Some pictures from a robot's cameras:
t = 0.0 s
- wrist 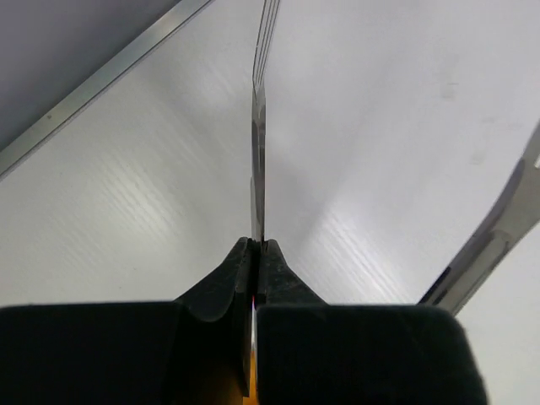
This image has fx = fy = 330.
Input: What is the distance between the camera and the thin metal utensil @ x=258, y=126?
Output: Approximately 21.6 centimetres.
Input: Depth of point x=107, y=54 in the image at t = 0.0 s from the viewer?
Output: Approximately 20.5 centimetres.
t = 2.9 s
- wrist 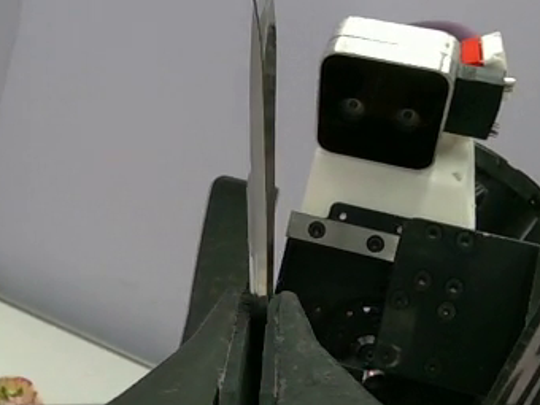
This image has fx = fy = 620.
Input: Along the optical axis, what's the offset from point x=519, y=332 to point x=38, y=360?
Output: Approximately 59.0 centimetres.
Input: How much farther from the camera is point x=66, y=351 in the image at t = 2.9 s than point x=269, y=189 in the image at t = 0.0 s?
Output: 59.1 centimetres.
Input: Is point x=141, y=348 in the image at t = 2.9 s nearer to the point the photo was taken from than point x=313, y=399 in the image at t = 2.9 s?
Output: No.
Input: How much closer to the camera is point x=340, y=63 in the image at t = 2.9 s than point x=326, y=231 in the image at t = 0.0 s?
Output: 3.6 centimetres.
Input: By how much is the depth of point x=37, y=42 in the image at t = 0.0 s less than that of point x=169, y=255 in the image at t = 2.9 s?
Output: 70.8 centimetres.
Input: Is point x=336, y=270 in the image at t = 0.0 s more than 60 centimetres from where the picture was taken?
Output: No.
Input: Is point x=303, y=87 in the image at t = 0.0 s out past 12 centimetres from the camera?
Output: Yes.
